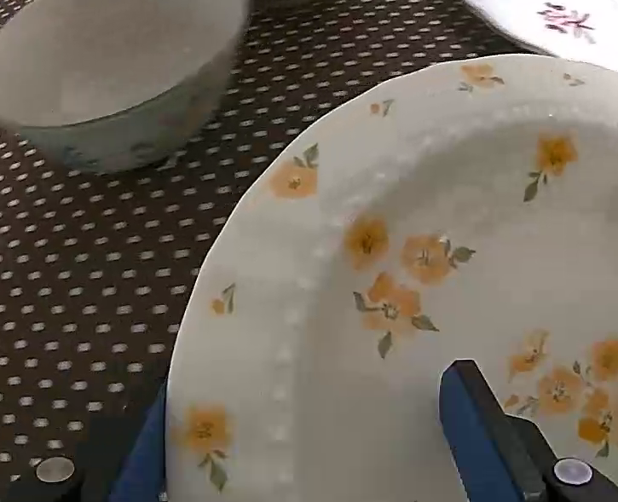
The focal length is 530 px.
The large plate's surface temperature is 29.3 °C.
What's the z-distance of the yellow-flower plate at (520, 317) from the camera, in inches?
5.2

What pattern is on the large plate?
orange-yellow flowers with green leaves

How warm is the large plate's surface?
29.3 °C

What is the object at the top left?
a bowl

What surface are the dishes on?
dark brown surface with small pale marks

